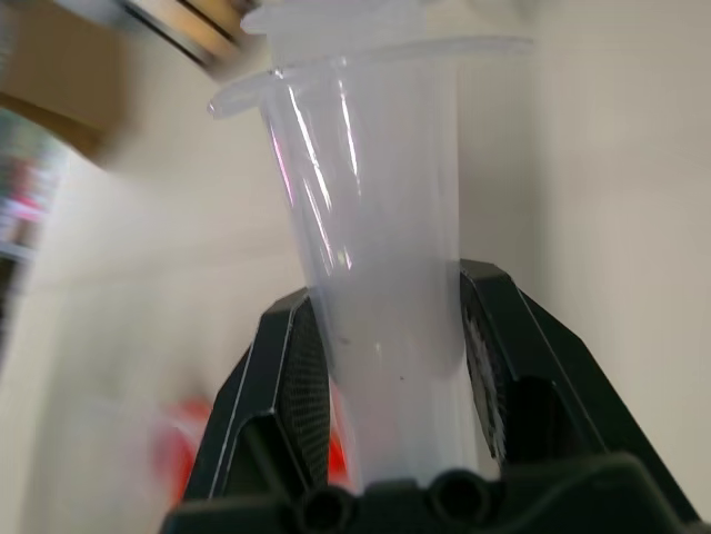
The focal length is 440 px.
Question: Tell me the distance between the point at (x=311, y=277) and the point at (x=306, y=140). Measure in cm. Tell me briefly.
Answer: The straight-line distance between the point at (x=311, y=277) and the point at (x=306, y=140) is 2.6 cm.

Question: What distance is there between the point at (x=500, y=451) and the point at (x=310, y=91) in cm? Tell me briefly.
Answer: As the crow flies, the point at (x=500, y=451) to the point at (x=310, y=91) is 6.6 cm.

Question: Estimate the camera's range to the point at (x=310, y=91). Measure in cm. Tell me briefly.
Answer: The point at (x=310, y=91) sits 7.6 cm from the camera.

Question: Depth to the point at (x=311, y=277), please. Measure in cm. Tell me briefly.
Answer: Measured from the camera, the point at (x=311, y=277) is 8.7 cm away.

